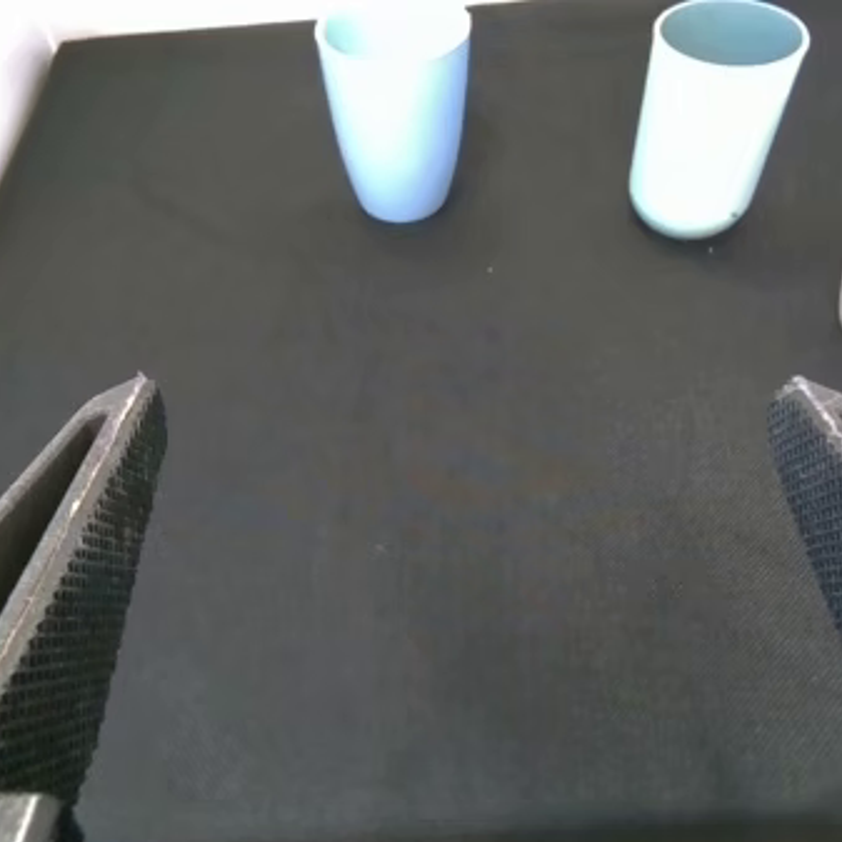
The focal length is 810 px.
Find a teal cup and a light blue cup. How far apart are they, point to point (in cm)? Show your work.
Teal cup: pixel (718, 113), depth ≈ 37.6 cm
Light blue cup: pixel (396, 111), depth ≈ 41.3 cm
Offset across the image ≈ 15.2 cm
Depth offset = 41.3 - 37.6 = 3.7 cm
Straight-line distance = √(offset across the image² + depth offset²) = √(15.2² + 3.7²) = 15.6 cm
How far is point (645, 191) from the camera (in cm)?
44.5
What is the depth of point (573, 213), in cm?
47.7
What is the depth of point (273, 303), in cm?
46.3
